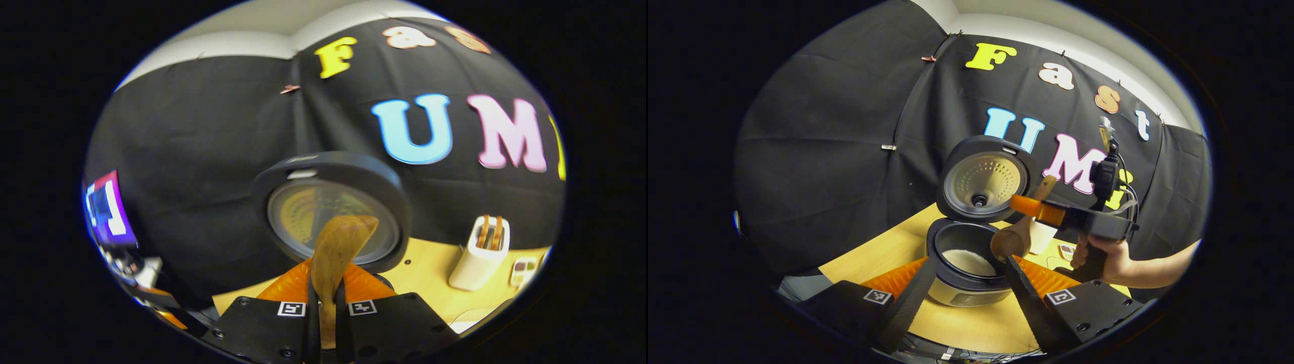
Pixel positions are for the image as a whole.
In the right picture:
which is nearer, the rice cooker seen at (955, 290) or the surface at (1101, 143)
the rice cooker seen at (955, 290)
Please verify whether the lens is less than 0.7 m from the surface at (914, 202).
no
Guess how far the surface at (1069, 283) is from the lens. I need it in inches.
3.0 in
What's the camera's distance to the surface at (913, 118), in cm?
86.9 cm
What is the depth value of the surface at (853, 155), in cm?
63.6 cm
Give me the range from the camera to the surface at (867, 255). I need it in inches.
13.6 in
